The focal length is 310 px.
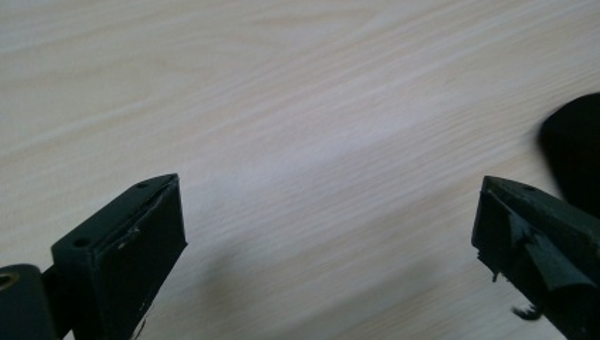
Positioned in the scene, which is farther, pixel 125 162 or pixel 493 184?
pixel 125 162

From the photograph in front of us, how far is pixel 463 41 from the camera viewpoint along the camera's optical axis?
161 mm

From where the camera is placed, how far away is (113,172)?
0.129m

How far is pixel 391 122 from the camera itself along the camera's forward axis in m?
0.138

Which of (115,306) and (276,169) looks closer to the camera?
(115,306)

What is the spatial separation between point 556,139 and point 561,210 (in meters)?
0.085

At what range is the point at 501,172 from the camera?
0.127m

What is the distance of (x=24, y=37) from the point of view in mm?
166

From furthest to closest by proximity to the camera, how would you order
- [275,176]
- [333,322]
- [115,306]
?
1. [275,176]
2. [333,322]
3. [115,306]

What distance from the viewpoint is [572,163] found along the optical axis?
124 millimetres

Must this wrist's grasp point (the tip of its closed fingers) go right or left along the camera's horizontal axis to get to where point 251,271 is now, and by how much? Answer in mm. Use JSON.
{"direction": "left", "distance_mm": 27}

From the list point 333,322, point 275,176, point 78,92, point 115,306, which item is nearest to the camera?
point 115,306

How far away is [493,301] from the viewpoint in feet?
0.346

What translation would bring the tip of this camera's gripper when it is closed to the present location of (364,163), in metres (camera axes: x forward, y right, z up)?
(0.016, 0.017, 0.010)

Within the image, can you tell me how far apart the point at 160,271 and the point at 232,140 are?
6.9 centimetres

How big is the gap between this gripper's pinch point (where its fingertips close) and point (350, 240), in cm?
2.1

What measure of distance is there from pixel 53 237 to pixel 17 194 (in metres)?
0.027

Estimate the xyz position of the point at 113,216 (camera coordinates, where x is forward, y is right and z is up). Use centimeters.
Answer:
(6.7, -4.1, -1.0)

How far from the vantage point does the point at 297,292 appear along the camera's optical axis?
10.8cm

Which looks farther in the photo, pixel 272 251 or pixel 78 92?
pixel 78 92

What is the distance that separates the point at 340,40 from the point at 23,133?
0.157 m

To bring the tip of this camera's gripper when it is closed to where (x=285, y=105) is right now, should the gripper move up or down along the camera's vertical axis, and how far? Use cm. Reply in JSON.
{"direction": "up", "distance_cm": 3.8}

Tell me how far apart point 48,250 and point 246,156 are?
8.2 cm

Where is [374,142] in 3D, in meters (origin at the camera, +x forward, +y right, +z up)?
(0.134, 0.032, 0.012)

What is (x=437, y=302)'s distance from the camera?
0.105m

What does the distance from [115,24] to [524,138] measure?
8.49 inches

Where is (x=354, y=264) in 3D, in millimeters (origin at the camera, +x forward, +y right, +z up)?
(111, 20, -34)
